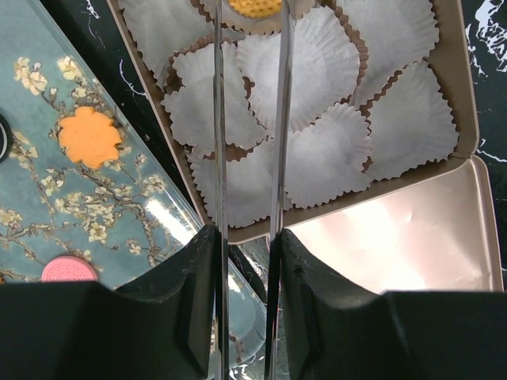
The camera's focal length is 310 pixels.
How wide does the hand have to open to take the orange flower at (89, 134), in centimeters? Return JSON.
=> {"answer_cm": 3.8}
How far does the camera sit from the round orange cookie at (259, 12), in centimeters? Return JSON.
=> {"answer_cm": 20.6}
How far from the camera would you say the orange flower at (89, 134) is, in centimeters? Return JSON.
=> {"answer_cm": 22.0}
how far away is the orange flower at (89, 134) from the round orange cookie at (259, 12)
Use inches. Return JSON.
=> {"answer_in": 5.8}
